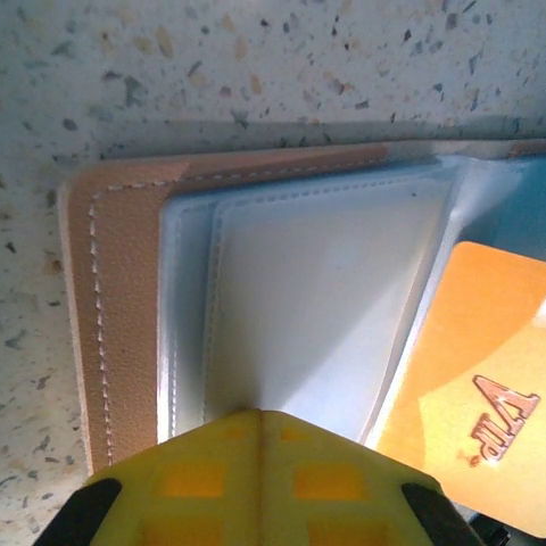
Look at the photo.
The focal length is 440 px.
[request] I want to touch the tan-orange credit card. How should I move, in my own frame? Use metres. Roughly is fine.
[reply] Should be 0.06 m to the right, 0.00 m up and 0.02 m forward.
